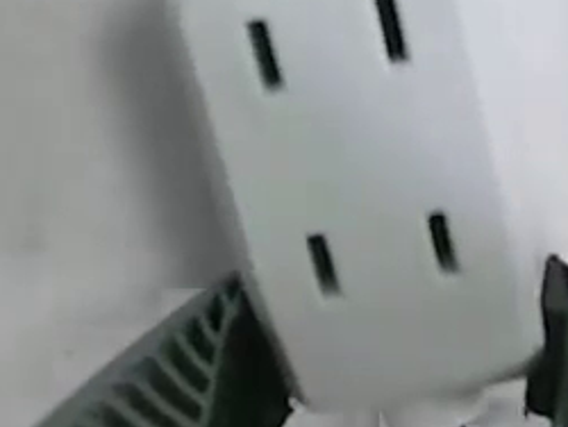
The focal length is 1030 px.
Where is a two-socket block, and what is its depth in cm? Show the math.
Pixel: (337, 162)
Edges: (229, 219), (489, 136)
Size in pixels = sqrt((489 - 229)**2 + (219 - 136)**2) = 273 px
Real size ~ 2.7 cm
Distance = focal length * real size / size in pixels = 1030 * 2.7 / 273 = 10.2 cm
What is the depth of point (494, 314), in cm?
10.6
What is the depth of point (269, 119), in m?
0.098
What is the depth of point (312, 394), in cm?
10.9
